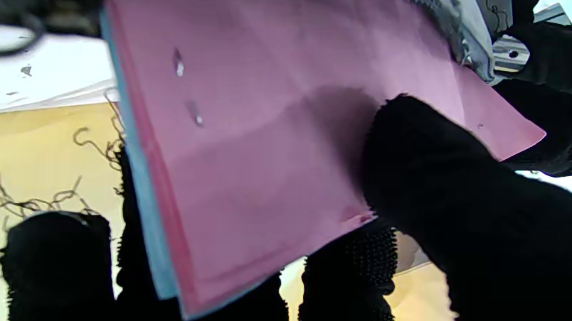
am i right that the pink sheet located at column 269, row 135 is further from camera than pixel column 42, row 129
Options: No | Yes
No
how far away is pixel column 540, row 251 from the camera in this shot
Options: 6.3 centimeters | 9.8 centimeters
6.3 centimeters
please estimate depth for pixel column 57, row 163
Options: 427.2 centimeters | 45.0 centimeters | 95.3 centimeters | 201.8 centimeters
45.0 centimeters
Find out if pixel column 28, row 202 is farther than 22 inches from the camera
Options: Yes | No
No
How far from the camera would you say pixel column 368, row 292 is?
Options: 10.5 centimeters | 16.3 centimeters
10.5 centimeters
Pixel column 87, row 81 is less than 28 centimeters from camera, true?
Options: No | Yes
No
